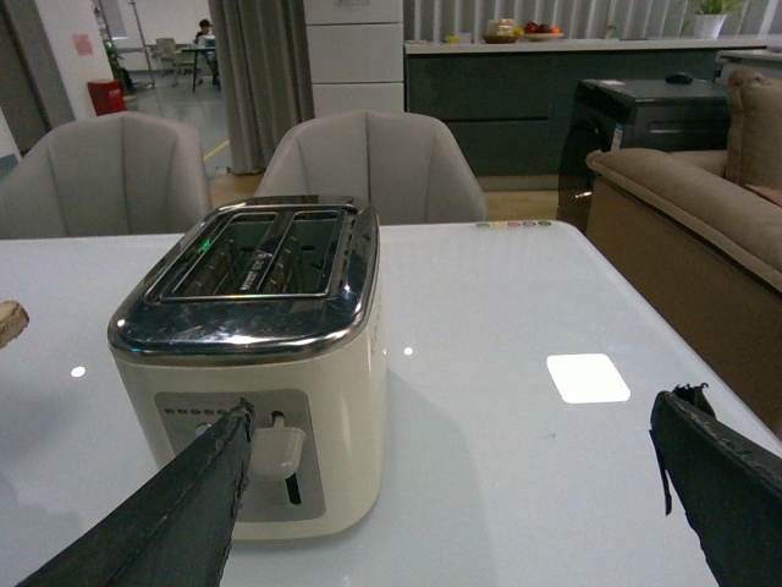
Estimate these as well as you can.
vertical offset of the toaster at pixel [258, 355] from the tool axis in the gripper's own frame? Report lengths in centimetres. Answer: Down 7.8 centimetres
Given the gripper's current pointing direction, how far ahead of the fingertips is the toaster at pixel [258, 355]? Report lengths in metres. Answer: Approximately 0.123 metres
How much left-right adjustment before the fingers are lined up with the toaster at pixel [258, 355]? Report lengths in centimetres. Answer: Left 7.6 centimetres
